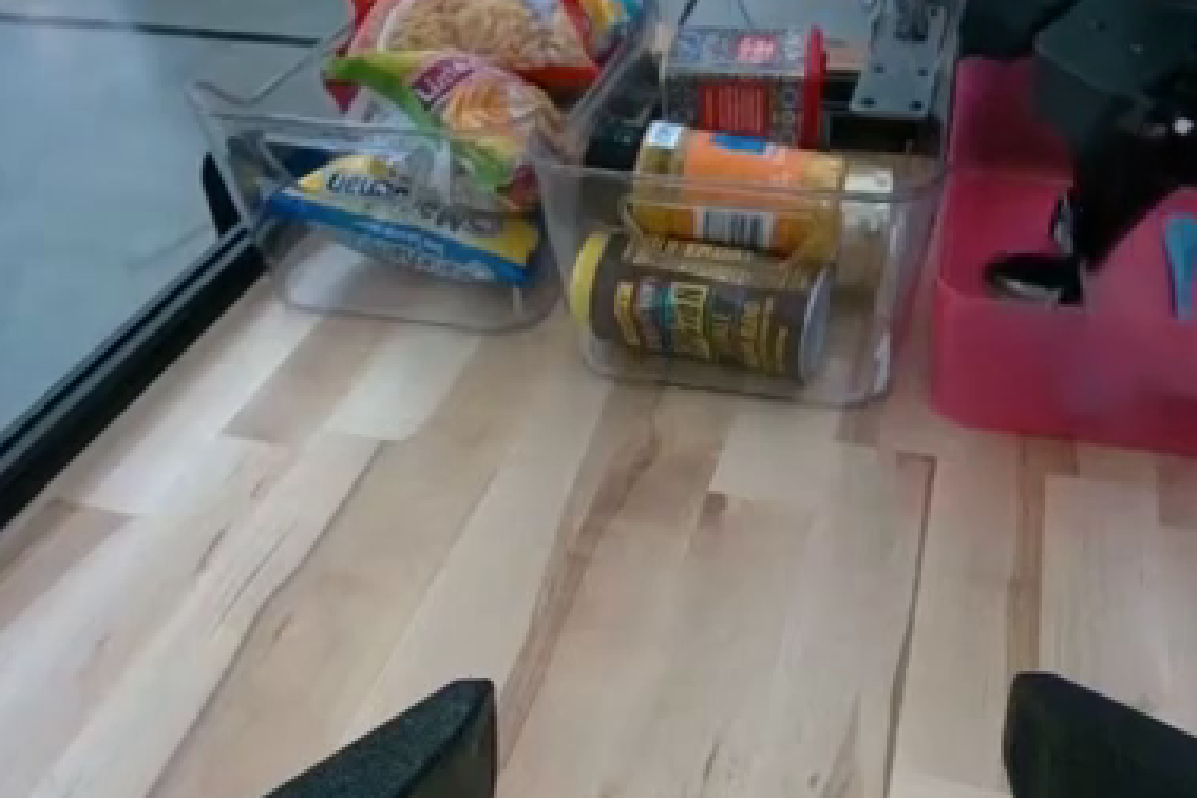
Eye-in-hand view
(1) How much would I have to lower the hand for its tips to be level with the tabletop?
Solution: 7.6 in
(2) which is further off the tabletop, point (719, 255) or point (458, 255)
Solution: Point (719, 255)
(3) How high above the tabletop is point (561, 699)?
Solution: 0.0 in
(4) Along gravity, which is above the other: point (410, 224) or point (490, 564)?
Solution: Point (410, 224)
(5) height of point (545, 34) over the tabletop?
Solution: 3.9 in
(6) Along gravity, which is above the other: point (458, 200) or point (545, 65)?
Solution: Point (545, 65)
